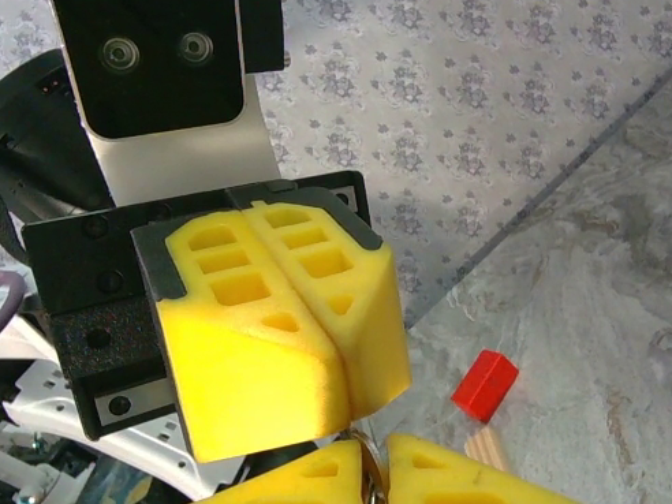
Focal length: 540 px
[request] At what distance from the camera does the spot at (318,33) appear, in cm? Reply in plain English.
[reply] In this image, the depth of the spot at (318,33) is roughly 64.3 cm.
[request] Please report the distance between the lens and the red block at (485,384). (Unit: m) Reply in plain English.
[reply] The range from the camera to the red block at (485,384) is 0.480 m.
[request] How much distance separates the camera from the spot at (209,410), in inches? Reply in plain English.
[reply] In this image, the depth of the spot at (209,410) is roughly 4.1 in.
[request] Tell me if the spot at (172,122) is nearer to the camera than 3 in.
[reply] no
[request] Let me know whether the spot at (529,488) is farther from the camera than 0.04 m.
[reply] yes
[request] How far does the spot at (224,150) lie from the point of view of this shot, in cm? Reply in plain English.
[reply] In this image, the depth of the spot at (224,150) is roughly 16.0 cm.
